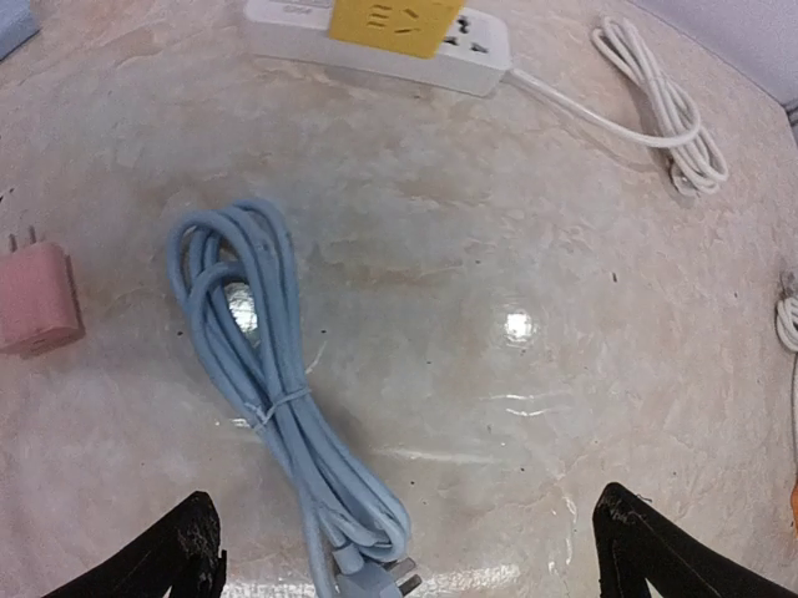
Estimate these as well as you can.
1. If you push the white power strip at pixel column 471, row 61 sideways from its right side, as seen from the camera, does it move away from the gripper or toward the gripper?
toward the gripper
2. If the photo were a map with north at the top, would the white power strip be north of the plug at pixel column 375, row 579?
yes
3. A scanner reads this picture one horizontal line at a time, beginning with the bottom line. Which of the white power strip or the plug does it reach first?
the plug
